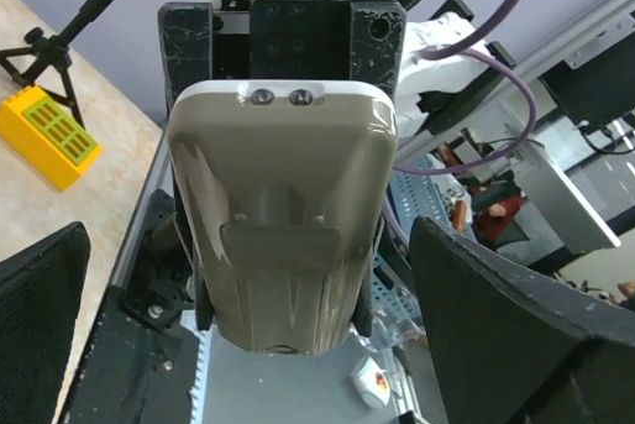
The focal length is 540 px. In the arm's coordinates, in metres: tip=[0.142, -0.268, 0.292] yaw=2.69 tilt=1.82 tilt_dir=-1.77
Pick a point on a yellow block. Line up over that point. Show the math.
Yellow block: at (30, 120)
Spot straight below the gripper: (212, 262)
Gap right in the image ≈ -0.062 m
Gap up in the image ≈ 0.345 m
Image right, in the arm's axes = (cos(yaw), sin(yaw)) = (cos(2.69), sin(2.69)) = (-0.900, 0.436)
Image up, in the arm's axes = (-sin(yaw), cos(yaw)) = (-0.436, -0.900)
Move = gap right × image right + gap up × image up = -0.062 × (-0.900, 0.436) + 0.345 × (-0.436, -0.900) = (-0.095, -0.338) m
Goal = tip + move = (0.142, -0.268) + (-0.095, -0.338) = (0.047, -0.606) m
Distance to move = √((-0.095)² + (-0.338)²) = 0.351 m
Lined up before the move (within 0.02 m)? 0.351 ≥ 0.02, so no
